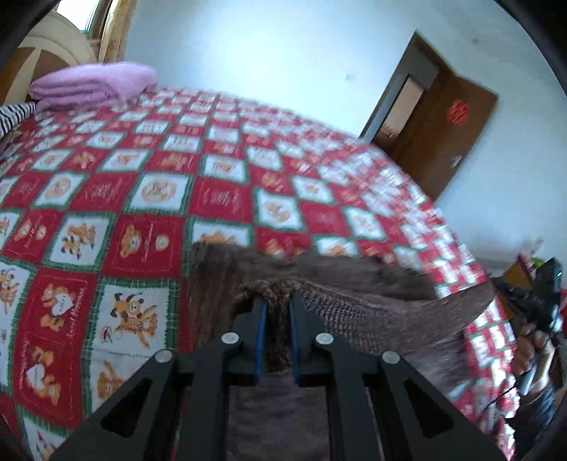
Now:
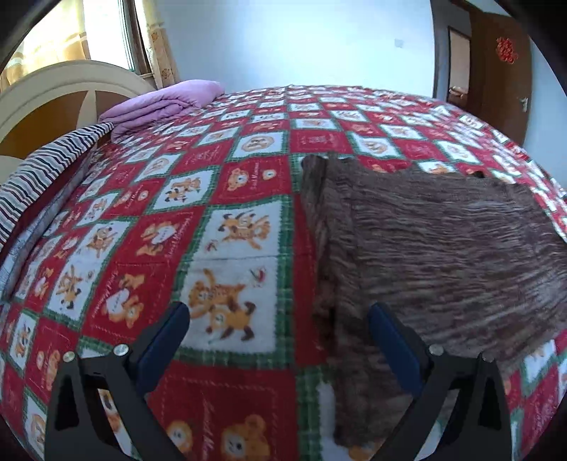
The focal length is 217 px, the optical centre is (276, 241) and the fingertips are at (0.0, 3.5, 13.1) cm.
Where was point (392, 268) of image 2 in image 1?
[268, 382]
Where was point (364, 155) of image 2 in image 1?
[262, 226]
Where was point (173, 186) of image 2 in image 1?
[69, 231]
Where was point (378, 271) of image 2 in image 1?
[254, 386]
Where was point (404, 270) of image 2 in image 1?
[280, 384]
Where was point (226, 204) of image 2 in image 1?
[118, 277]
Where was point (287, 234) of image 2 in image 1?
[173, 333]
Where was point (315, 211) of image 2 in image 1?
[198, 315]
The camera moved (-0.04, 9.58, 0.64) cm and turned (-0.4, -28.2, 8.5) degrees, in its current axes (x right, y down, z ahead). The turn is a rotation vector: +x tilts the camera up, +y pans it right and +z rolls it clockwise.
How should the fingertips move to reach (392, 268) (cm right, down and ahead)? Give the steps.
Match in image 1: (268, 382)
Lens distortion: too large to triangulate
Depth by eye ≈ 13.8 cm
Right of the camera ≈ 8.2 cm
Down from the camera ≈ 1.9 cm
Offset = (right, down, depth) − fingertips = (8.2, 1.9, 13.8) − (0.0, 3.5, 13.1) = (8.2, -1.6, 0.7) cm
Between the fingers? no
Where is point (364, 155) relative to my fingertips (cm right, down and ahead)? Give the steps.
Match in image 1: (262, 226)
Lens distortion: too large to triangulate
Depth by eye ≈ 28.7 cm
Right of the camera ≈ 13.1 cm
Down from the camera ≈ -12.9 cm
Offset = (right, down, depth) − fingertips = (13.1, -12.9, 28.7) − (0.0, 3.5, 13.1) = (13.1, -16.4, 15.6) cm
Between the fingers? no
